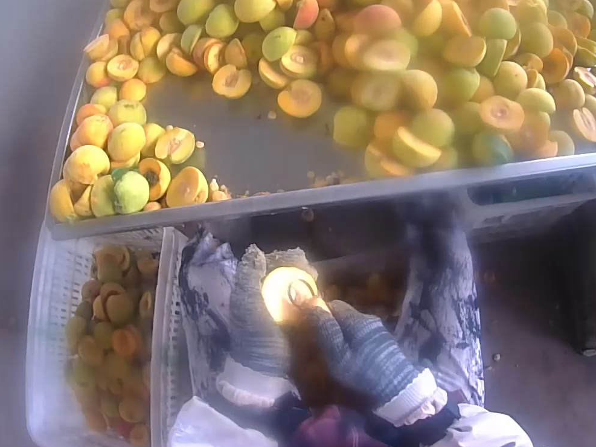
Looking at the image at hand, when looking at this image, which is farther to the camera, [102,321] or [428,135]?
[102,321]

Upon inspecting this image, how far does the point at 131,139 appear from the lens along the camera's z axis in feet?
1.671

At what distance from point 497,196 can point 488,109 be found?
0.754ft

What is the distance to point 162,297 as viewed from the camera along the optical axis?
62.3 cm

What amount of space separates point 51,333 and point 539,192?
107.6 centimetres

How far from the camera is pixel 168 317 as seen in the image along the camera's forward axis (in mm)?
648

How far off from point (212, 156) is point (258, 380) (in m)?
0.361

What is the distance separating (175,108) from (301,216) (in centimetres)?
42.4

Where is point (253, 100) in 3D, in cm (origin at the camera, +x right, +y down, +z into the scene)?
(-7.3, -19.8, 57.5)

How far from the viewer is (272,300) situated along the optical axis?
1.156 ft

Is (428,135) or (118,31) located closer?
(428,135)

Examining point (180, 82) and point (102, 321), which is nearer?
point (180, 82)

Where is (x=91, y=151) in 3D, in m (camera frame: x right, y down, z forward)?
(-0.302, -0.099, 0.474)

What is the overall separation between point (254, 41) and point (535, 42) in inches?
18.68

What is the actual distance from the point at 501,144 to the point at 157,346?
0.629 metres

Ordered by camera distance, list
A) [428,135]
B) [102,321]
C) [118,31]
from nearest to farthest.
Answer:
1. [428,135]
2. [118,31]
3. [102,321]

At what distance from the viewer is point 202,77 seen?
608 mm

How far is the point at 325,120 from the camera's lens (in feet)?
1.817

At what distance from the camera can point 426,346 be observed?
0.453 meters

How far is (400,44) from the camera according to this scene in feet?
1.522

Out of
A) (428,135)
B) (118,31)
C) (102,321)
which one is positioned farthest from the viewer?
(102,321)

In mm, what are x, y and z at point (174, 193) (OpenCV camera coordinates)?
(-171, -39, 495)

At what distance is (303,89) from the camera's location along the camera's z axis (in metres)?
0.534
